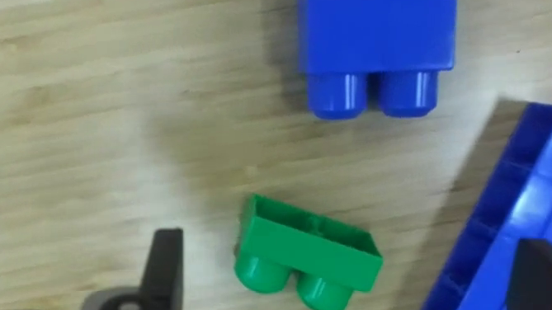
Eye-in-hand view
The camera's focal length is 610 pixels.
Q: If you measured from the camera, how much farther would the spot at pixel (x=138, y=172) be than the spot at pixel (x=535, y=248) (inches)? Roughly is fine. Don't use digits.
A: five inches
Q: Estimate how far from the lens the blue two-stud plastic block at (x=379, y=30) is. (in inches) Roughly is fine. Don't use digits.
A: ten inches
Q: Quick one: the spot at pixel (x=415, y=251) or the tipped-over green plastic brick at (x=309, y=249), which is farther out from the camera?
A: the spot at pixel (x=415, y=251)
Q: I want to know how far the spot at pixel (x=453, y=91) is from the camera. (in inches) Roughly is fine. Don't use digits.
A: twelve inches
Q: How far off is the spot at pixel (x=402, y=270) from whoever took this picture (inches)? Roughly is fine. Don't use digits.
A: twelve inches
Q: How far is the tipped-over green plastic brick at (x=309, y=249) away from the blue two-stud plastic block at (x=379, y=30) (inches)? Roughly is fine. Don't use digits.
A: four inches
